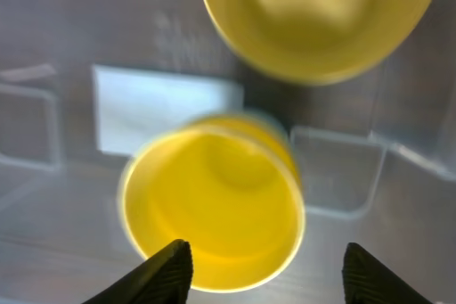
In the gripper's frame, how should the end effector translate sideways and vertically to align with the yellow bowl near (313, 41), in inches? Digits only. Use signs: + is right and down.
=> 1.3, -2.5
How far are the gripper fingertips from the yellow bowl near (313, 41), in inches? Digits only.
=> 6.4
